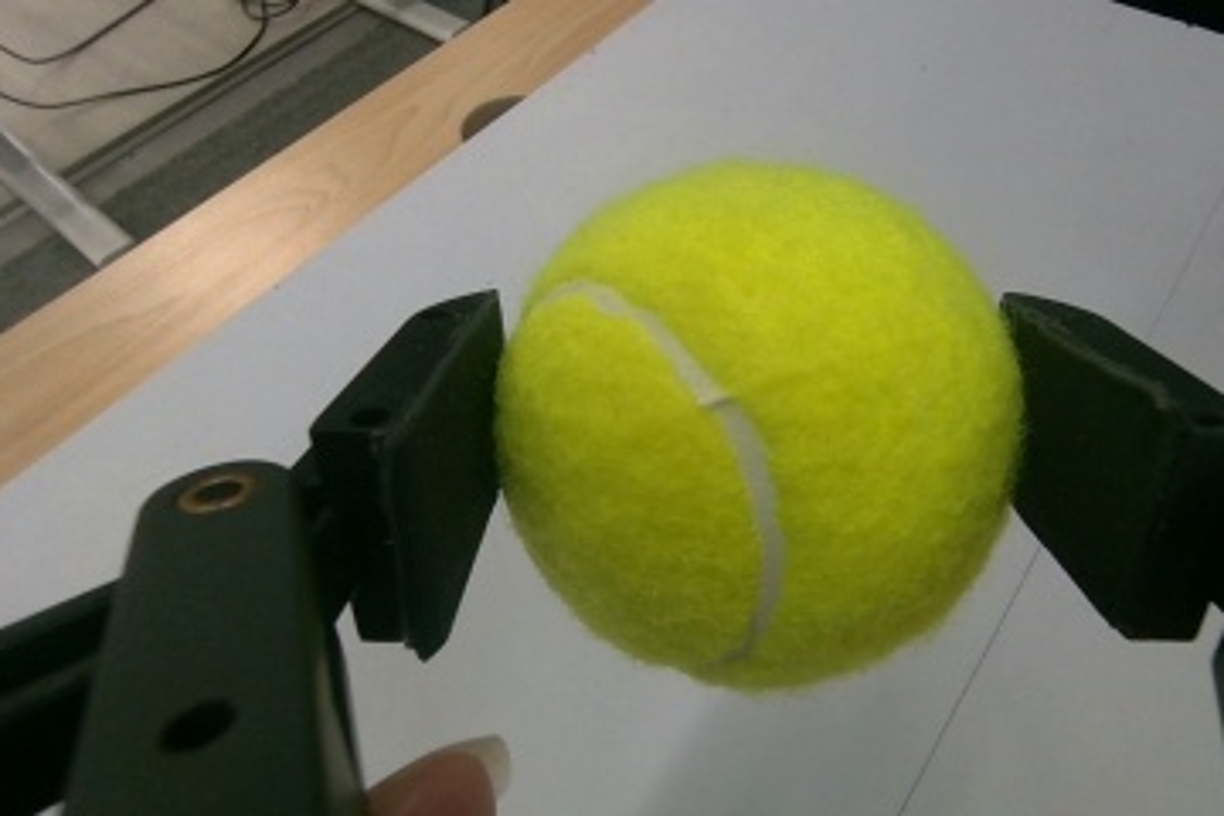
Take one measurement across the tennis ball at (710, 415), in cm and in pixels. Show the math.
Physical size ≈ 6.7 cm
Opposite edges: (499, 373), (1009, 475)
Size in the image = sqrt((1009 - 499)^2 + (475 - 373)^2) = 520 px
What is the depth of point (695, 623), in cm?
8.8
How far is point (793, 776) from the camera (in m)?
0.201
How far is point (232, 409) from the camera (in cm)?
27.4
